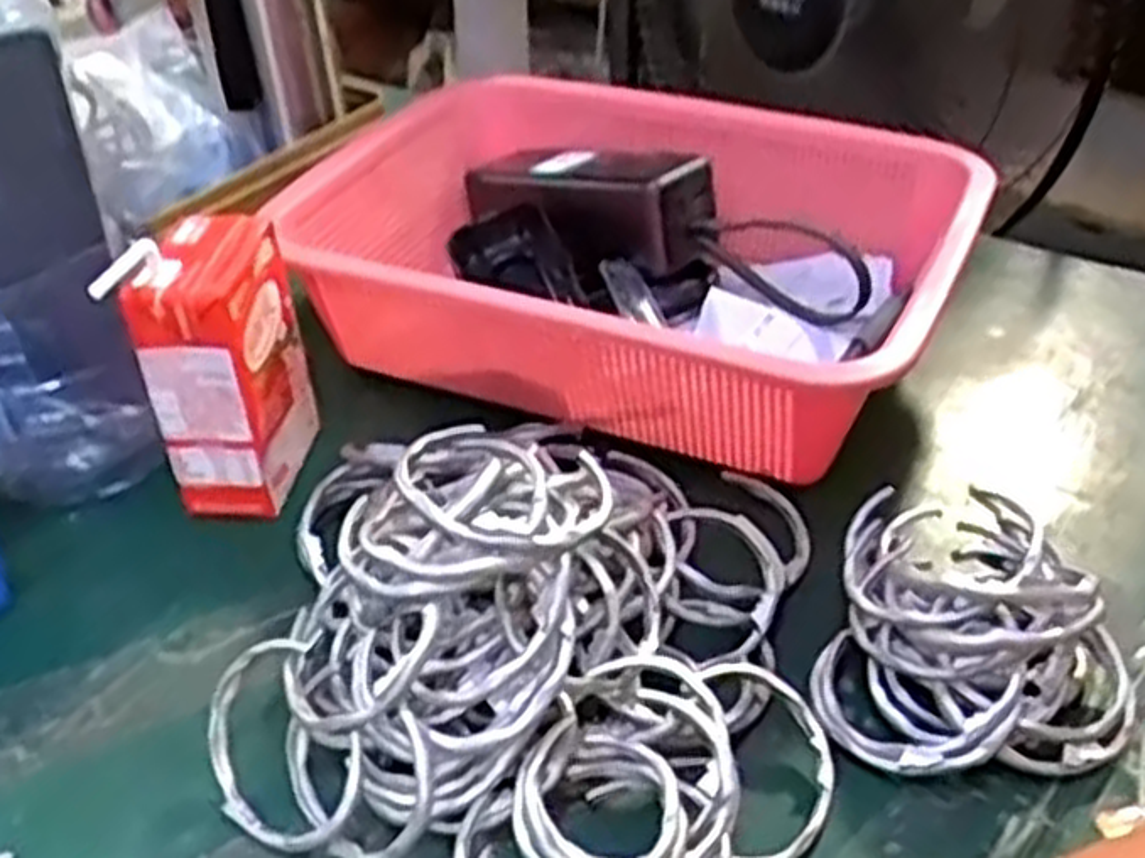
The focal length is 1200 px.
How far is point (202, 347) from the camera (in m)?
0.467
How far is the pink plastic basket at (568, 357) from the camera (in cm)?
57.5
